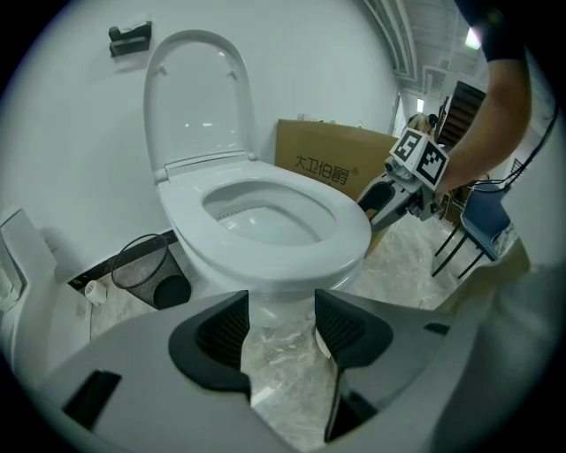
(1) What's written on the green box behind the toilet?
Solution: The box is brown, with Chinese characters on it.
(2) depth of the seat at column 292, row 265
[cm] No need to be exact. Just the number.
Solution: 12
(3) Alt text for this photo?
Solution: A gripper's view of a white toilet with its lid raised, with a second gripper held beside it.
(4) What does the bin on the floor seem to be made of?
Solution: It seems to be made of dark mesh, probably metal.
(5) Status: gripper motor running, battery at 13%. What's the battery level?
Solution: 13%
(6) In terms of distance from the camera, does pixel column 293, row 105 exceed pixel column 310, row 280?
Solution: Yes.
